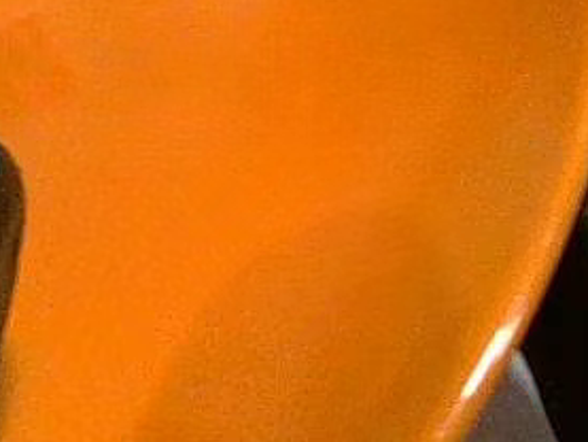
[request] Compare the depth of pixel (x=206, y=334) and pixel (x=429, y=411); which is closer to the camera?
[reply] Closer: pixel (x=429, y=411)
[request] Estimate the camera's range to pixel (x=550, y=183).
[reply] 76 millimetres, roughly.
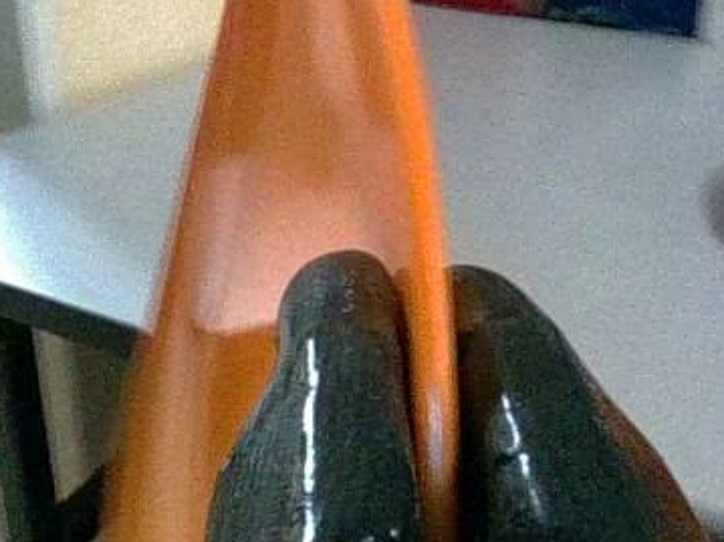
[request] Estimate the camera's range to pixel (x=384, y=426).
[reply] 63 millimetres, roughly.
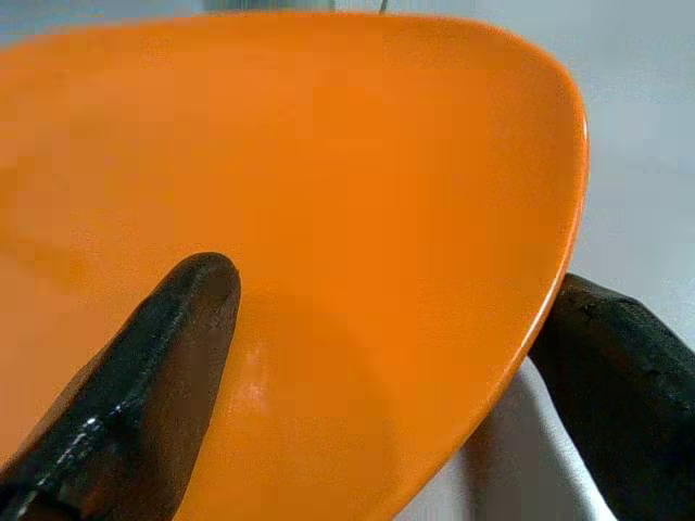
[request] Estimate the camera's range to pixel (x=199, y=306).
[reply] 76 millimetres, roughly.
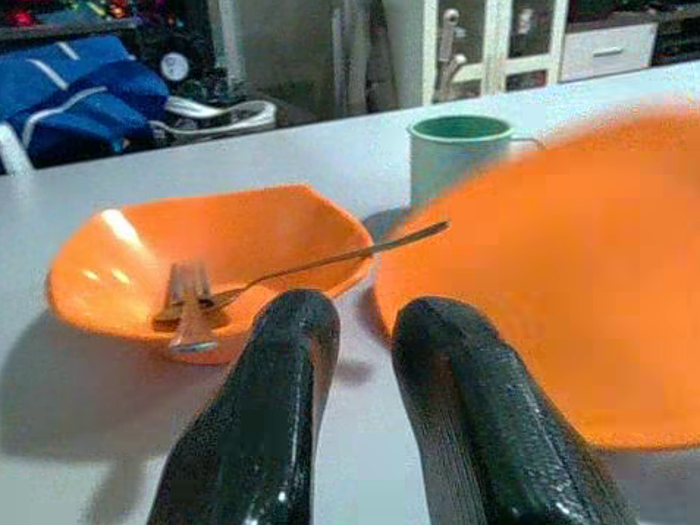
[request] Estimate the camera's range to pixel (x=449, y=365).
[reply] 78 millimetres, roughly.
